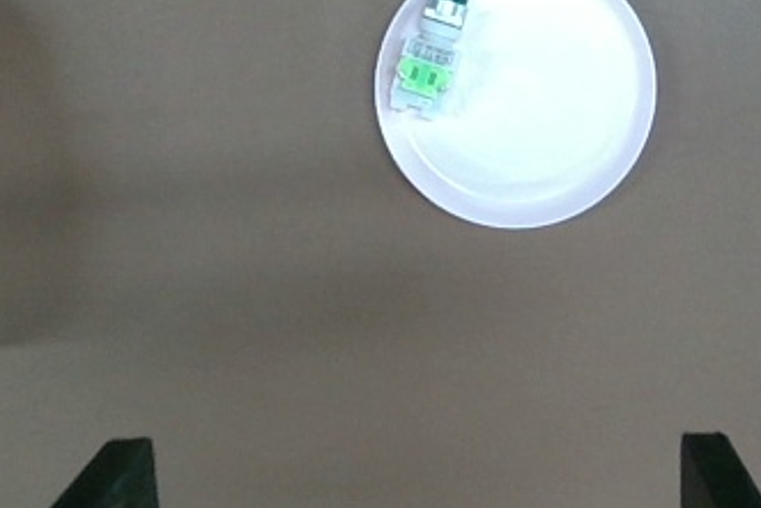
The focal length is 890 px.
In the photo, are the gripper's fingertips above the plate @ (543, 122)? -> No.
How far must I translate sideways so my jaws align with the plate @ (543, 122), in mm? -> 59 millimetres right.
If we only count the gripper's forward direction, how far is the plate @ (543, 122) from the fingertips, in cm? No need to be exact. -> 44 centimetres.
